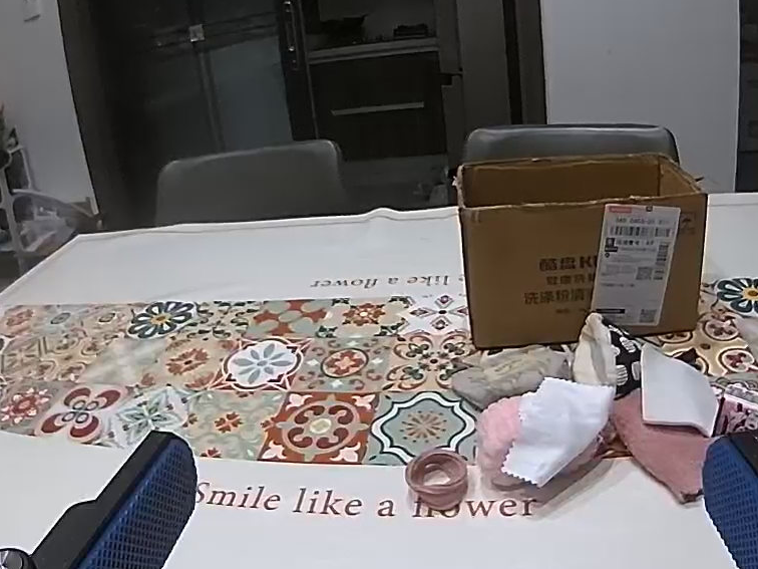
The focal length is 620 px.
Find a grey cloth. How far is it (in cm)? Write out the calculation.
Pixel: (506, 376)
Endpoints: (453, 391), (564, 350)
Span in the image = sqrt((564 - 453)^2 + (391 - 350)^2) = 118 px
Actual span ≈ 10.5 cm
Depth = focal length * actual span / span in the image = 620 * 10.5 / 118 = 55.2 cm
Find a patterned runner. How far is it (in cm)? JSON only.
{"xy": [214, 372], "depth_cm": 61.0}
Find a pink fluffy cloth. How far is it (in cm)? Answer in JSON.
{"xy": [663, 451], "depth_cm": 43.3}
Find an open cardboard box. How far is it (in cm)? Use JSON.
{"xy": [581, 251], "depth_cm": 56.2}
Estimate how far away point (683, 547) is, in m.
0.365
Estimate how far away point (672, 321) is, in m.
0.595
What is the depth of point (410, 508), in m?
0.428
